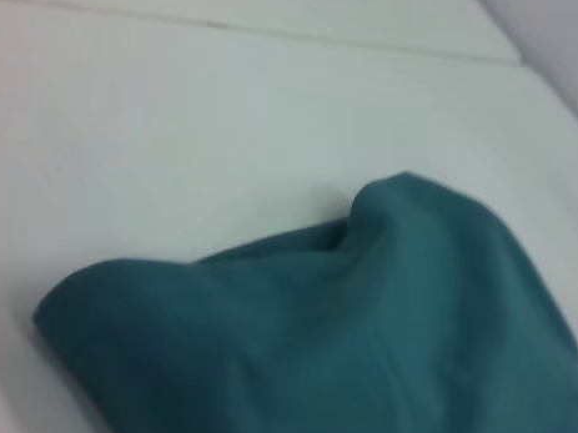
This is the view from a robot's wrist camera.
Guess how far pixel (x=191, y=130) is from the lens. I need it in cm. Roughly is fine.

about 39 centimeters

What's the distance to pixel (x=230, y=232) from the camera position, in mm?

about 355 millimeters

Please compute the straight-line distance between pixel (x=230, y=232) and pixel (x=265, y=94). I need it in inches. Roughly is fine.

about 5 inches

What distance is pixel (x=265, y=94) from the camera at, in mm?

about 459 millimeters

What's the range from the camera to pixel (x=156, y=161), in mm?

about 355 millimeters

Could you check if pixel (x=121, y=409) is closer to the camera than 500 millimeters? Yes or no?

yes

